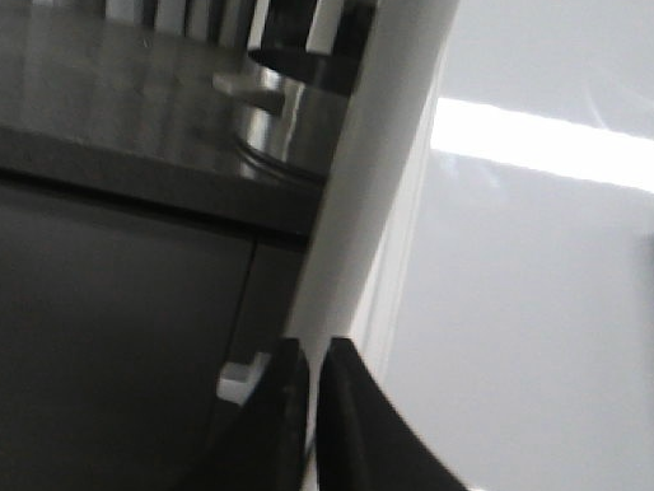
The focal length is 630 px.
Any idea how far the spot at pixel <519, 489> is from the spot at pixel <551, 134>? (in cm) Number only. 14.5
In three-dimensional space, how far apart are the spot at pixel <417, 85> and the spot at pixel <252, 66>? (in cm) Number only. 40.9
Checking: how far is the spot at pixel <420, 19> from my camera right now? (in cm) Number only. 16.4
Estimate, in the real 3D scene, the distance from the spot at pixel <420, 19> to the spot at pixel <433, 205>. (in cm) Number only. 10.9
